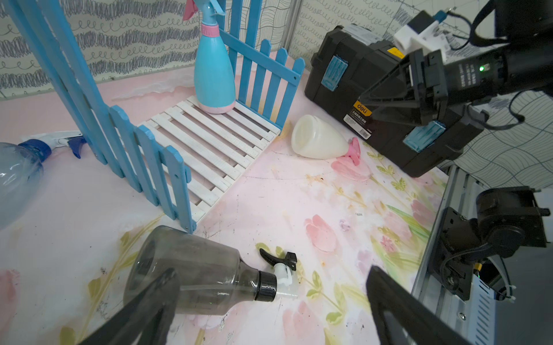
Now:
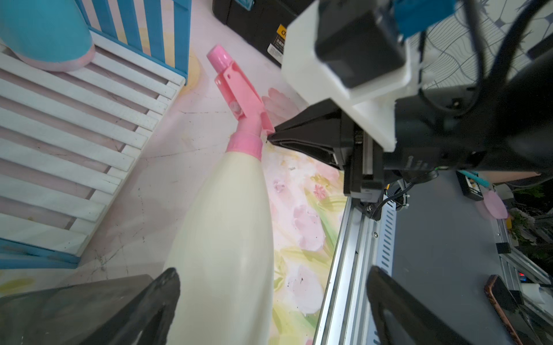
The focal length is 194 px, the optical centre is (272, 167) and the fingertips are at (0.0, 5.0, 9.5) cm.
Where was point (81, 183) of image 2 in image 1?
[209, 180]
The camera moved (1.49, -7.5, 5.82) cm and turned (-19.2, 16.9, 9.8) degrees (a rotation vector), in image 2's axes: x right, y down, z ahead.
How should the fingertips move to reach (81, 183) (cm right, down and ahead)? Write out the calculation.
Same point in image 1: (209, 180)
Lens distortion: small
With the camera's turn undone = (209, 180) rotated by (19.2, -16.9, -9.8) degrees = (131, 129)
Parallax in y = 129 - 183 = -54 px
Pixels from centre = 129 - 167 = -38 px
Depth = (focal length * move down - pixels from centre * move ahead) / parallax = (194 * (-7.5) - (-38) * 5.82) / (-54) = (-1455 - (-221.16)) / (-54) = -1233.84 / (-54) = 22.8 cm
Right of the camera ≈ -22.5 cm
Down from the camera ≈ 1.7 cm
From the fingertips = (right, down, depth) - fingertips = (-22.5, 1.7, 22.8) - (0.0, 5.0, 9.5) = (-22.5, -3.3, 13.3) cm
If I closed now, would that point be between the fingertips? no
